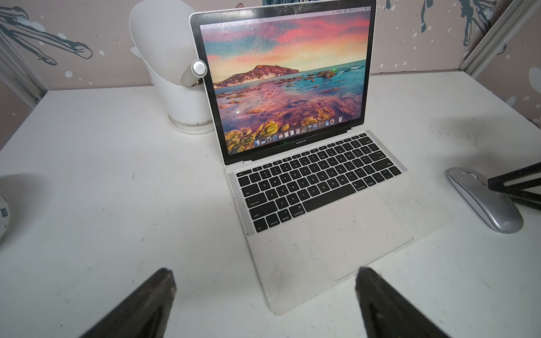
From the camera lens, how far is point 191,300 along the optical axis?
232 millimetres

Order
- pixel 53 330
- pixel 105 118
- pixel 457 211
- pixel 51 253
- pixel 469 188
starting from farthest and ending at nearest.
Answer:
pixel 105 118 → pixel 469 188 → pixel 457 211 → pixel 51 253 → pixel 53 330

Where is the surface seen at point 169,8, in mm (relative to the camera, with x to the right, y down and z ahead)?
(-160, -238, 301)

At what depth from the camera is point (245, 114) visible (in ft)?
1.000

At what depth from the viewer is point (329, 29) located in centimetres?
29.5

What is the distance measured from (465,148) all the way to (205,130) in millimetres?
526

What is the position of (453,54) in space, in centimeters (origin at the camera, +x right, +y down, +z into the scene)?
(55.7, -32.9, 60.3)

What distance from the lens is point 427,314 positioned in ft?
0.796

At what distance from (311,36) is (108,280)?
16.18 inches

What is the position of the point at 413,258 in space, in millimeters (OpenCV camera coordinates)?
(197, 116, 278)

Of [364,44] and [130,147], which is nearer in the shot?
[364,44]

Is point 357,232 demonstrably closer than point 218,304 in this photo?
No

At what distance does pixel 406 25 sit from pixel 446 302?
1.934ft

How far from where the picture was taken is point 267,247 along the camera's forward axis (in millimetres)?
270

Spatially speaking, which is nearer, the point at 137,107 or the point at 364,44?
the point at 364,44

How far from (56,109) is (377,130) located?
678 millimetres

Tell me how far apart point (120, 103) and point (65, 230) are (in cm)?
27.2

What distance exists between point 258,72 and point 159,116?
0.820ft

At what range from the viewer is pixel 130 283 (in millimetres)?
238

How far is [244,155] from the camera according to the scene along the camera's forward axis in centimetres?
33.6

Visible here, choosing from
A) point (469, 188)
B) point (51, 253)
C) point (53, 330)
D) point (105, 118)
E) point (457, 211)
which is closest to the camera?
point (53, 330)

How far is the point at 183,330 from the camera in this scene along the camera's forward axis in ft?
0.712

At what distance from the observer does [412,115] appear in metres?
0.459
